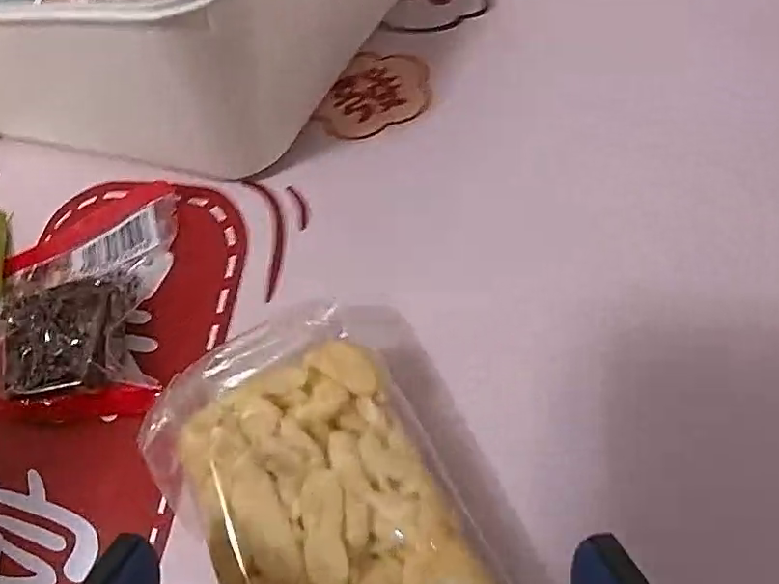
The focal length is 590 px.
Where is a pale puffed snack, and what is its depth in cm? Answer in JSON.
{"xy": [354, 573], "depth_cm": 12.6}
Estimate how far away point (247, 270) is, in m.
0.19
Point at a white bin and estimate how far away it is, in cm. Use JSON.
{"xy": [205, 81], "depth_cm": 15.5}
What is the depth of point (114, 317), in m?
0.18
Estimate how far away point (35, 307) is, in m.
0.17
